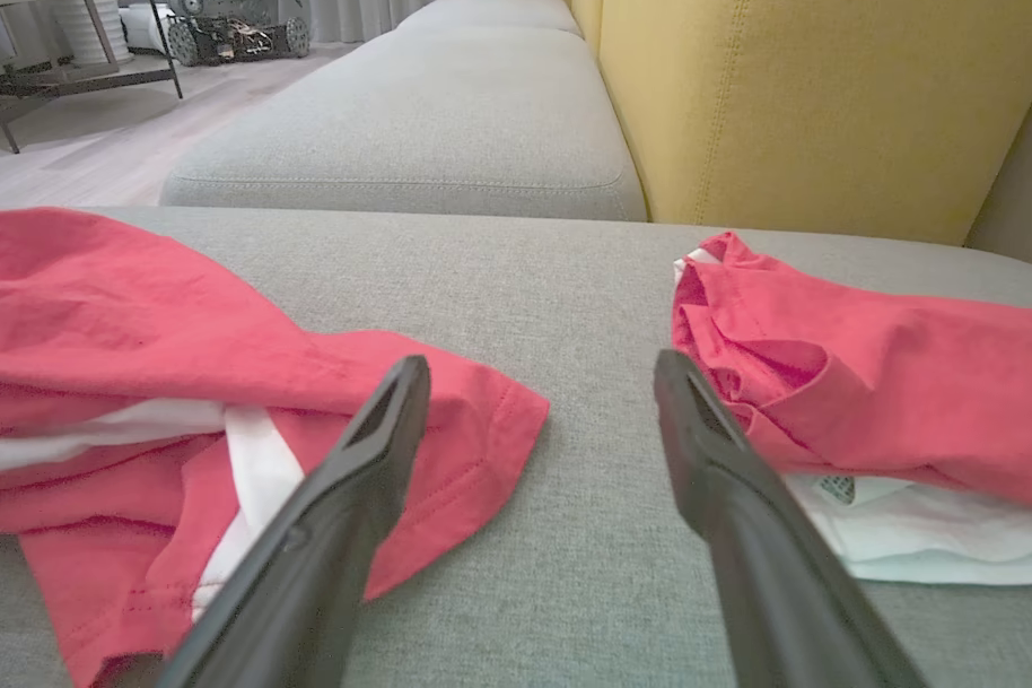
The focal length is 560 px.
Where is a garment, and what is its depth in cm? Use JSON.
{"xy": [73, 398], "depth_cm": 17.0}
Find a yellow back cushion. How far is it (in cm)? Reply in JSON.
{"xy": [836, 6], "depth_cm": 43.8}
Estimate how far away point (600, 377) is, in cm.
25.5
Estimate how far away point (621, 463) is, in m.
0.217
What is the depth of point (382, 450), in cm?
8.3
